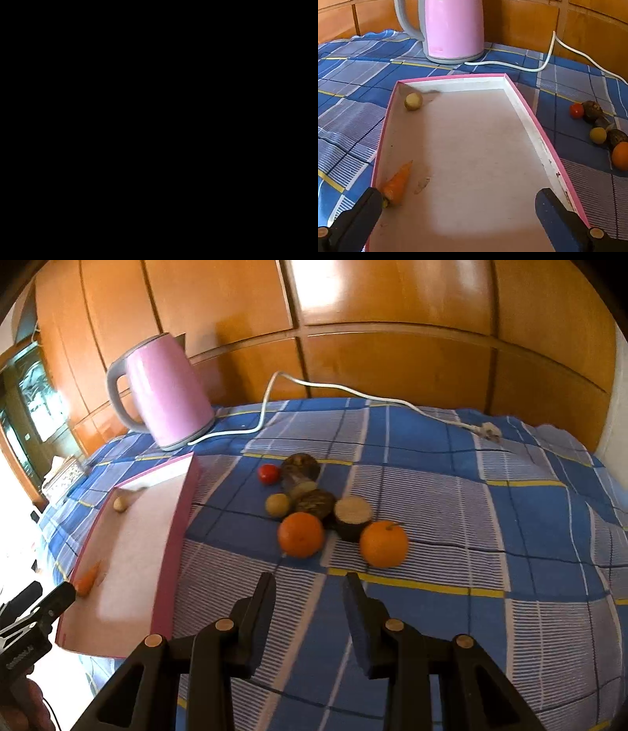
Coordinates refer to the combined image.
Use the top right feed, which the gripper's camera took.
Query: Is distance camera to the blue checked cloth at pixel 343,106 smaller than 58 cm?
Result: yes
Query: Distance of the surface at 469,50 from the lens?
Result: Somewhere near 42.5 cm.
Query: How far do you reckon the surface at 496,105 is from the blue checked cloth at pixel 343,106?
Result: I'd say 27.0 cm.
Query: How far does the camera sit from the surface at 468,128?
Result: The depth is 27.5 cm.
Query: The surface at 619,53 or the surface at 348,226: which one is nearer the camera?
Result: The surface at 348,226 is the nearer one.
